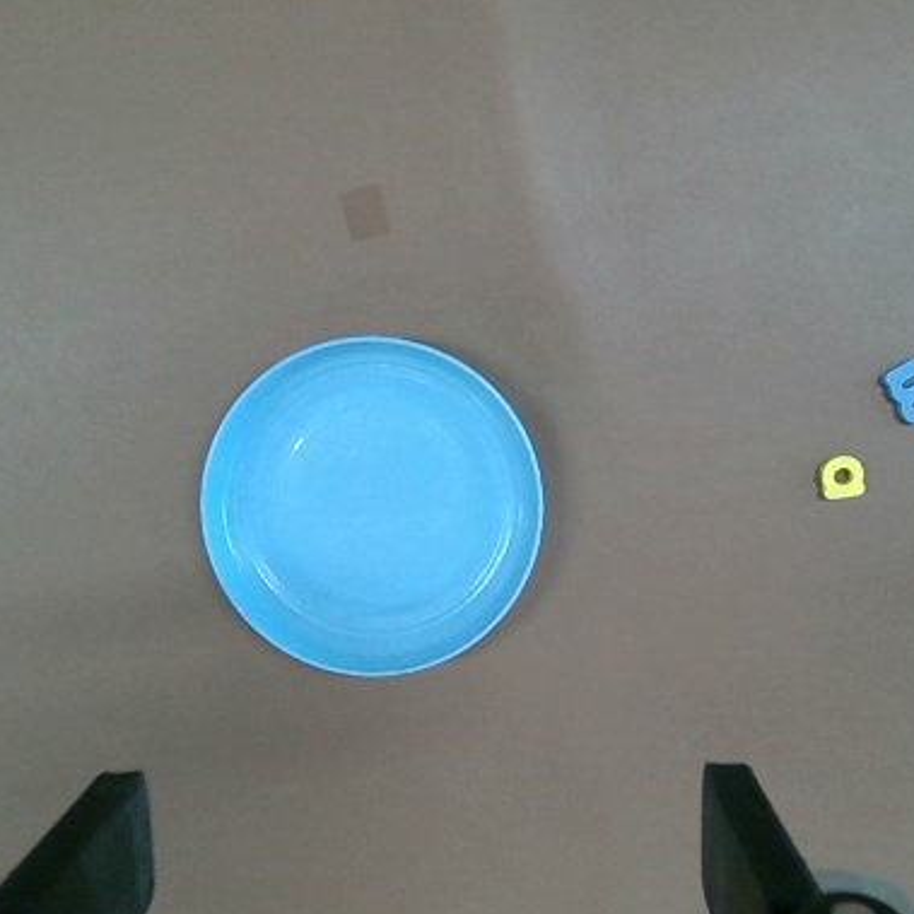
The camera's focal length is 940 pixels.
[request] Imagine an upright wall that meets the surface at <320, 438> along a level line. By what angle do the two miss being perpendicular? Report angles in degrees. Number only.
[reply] 3
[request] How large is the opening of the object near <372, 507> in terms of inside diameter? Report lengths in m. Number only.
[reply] 0.19
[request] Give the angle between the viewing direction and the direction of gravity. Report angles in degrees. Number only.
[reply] 6
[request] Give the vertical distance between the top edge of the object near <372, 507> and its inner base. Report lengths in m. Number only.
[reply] 0.02
